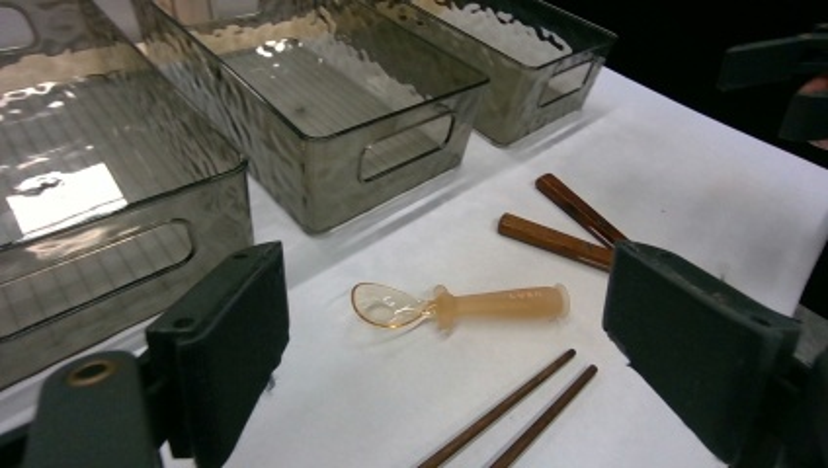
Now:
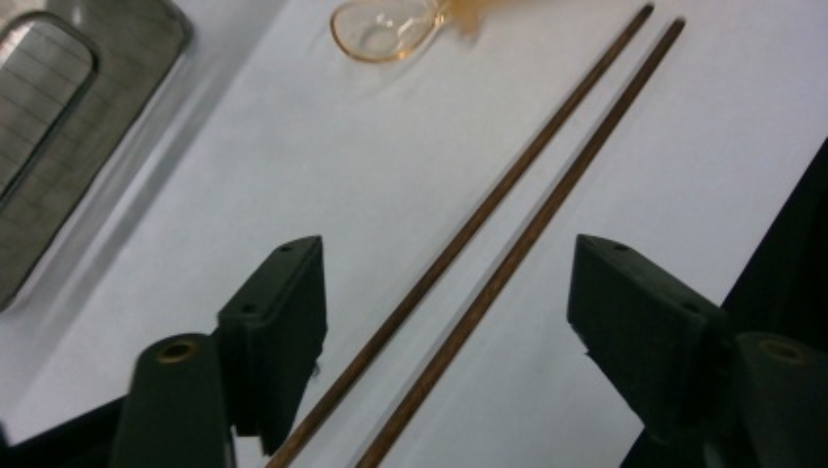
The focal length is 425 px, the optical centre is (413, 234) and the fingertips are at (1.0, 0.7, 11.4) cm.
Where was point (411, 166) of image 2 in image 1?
[373, 411]
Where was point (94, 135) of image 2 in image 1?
[141, 304]
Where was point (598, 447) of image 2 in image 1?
out of view
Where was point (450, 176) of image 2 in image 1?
[403, 430]
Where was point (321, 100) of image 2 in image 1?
[322, 338]
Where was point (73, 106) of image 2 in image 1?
[144, 280]
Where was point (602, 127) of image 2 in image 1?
[532, 428]
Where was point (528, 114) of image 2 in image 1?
[476, 399]
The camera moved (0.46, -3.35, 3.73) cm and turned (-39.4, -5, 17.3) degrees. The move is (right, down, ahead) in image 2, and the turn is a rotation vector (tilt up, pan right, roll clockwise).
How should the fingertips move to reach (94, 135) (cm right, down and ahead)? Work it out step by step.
In image 1: (141, 304)
Lens distortion: small
With the camera's turn undone = (141, 304) rotated by (39.4, 5, -17.3) degrees = (163, 79)
Parallax in x = 163 - 94 = 69 px
Pixels from centre = 163 - 413 = -250 px
Depth = (focal length * move right - pixels from centre * move ahead) / parallax = (425 * 0.46 - (-250) * 3.73) / 69 = (195.5 - (-932.5)) / 69 = 1128 / 69 = 16.3 cm
Right of the camera: about -12.4 cm
Down from the camera: about -3.9 cm
Offset = (right, down, depth) - fingertips = (-12.4, -3.9, 16.3) - (1.0, 0.7, 11.4) = (-13.4, -4.6, 4.9) cm
Between the fingers? no
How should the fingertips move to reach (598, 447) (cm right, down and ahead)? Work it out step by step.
In image 1: out of view, so can't triangulate
Depth: about 16.6 cm
Right of the camera = (x - centre x) * depth / focal length = (598 - 413) * 16.6 / 425 = 7.2 cm
Down from the camera = (y - centre y) * depth / focal length = (447 - 234) * 16.6 / 425 = 8.3 cm
Offset = (right, down, depth) - fingertips = (7.2, 8.3, 16.6) - (1.0, 0.7, 11.4) = (6.2, 7.6, 5.2) cm
Between the fingers? no
